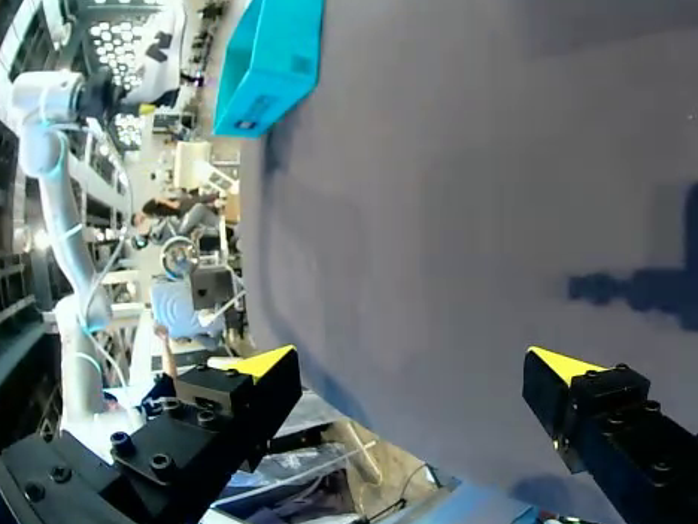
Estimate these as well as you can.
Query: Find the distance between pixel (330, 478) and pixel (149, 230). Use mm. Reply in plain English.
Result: Close to 3192 millimeters.
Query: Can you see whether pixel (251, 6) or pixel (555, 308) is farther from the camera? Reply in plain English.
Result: Pixel (251, 6), I'd say.
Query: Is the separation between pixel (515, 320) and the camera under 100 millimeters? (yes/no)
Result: no
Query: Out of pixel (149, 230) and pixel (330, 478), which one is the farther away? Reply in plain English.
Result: It would be pixel (149, 230).
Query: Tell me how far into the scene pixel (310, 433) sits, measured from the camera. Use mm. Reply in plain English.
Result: The depth is 2687 millimeters.
